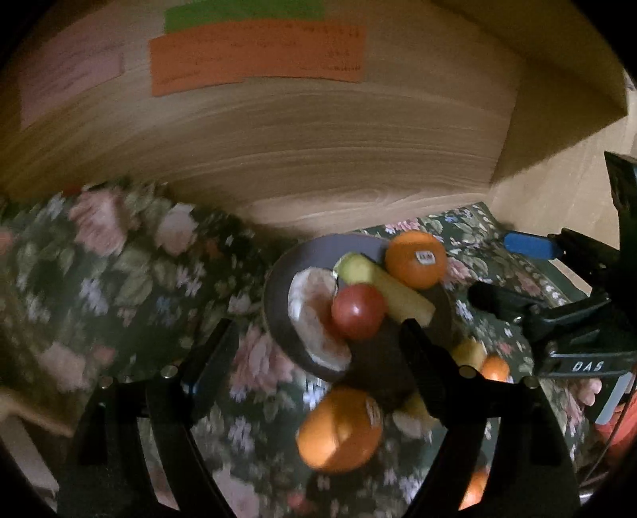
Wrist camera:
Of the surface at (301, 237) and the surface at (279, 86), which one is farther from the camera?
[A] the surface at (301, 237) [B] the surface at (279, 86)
[A] the surface at (301, 237)
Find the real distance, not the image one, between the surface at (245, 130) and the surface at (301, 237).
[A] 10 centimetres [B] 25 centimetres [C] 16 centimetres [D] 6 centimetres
[C] 16 centimetres
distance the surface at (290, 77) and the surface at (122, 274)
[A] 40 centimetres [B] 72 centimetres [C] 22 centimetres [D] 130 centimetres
[C] 22 centimetres
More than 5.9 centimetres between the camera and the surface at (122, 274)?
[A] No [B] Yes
[B] Yes
